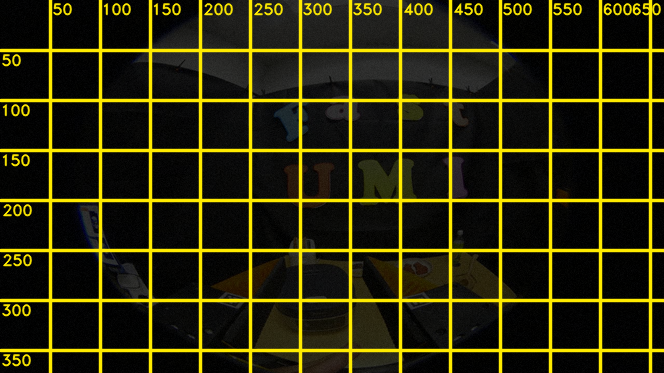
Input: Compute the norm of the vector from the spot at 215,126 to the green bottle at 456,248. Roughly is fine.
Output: Around 61 inches.
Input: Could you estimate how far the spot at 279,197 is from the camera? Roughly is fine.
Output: Around 39 inches.
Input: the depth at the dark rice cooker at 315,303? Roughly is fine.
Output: Around 11 inches.
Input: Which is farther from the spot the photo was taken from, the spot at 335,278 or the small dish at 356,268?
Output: The small dish at 356,268.
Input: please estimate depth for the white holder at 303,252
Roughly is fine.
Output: Around 26 inches.
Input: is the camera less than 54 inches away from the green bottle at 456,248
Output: Yes.
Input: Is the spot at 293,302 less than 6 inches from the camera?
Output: No.
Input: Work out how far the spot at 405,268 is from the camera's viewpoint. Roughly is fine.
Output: Around 27 inches.
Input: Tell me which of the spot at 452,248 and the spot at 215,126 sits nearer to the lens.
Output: The spot at 452,248.
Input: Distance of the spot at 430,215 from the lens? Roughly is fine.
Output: Around 34 inches.
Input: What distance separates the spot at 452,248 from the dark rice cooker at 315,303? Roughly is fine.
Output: Around 29 inches.
